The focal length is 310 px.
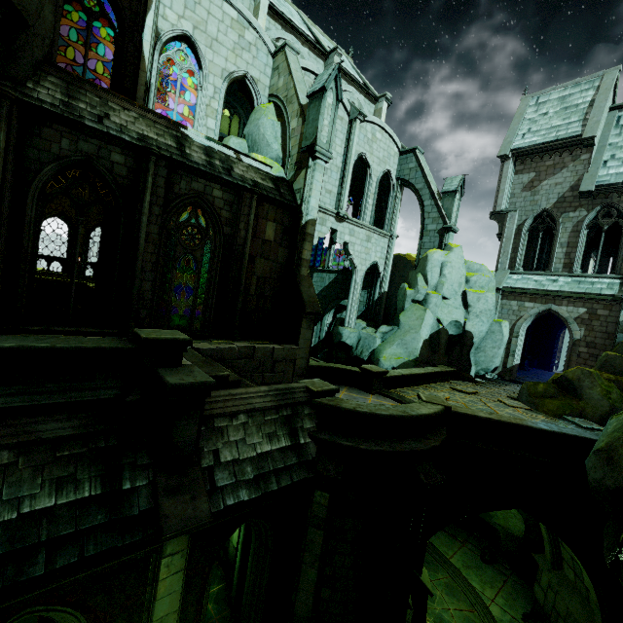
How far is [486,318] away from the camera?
63.8 feet

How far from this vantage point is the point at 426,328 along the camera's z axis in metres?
18.9

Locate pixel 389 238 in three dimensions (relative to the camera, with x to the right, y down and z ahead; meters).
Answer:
(5.99, -5.62, 23.81)

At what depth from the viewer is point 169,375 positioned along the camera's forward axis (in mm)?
6000

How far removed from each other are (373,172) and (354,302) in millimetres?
9268

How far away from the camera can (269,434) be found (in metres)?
7.60

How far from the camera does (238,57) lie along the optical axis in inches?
579

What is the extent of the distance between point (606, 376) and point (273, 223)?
17.0 metres

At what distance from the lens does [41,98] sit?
7941mm

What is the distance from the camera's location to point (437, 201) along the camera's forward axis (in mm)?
21031

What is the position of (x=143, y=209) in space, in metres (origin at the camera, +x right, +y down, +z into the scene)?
(-5.09, -3.08, 9.44)

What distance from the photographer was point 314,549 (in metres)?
8.18

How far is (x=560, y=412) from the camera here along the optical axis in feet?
45.1

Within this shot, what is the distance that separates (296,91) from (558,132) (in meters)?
18.5

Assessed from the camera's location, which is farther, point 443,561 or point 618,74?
point 618,74

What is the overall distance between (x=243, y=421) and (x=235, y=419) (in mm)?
239

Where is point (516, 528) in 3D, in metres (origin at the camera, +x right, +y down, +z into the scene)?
(8.76, 9.26, 13.31)

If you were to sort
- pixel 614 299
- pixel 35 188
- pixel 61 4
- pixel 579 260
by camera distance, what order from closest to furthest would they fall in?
pixel 35 188
pixel 61 4
pixel 614 299
pixel 579 260

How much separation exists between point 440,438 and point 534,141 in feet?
75.2

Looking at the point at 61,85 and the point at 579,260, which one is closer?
the point at 61,85

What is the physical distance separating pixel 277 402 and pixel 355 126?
1839 cm

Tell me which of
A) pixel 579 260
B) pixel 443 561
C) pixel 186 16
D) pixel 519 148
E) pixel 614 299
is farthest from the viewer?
pixel 519 148

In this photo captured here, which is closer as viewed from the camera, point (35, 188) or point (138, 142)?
point (35, 188)
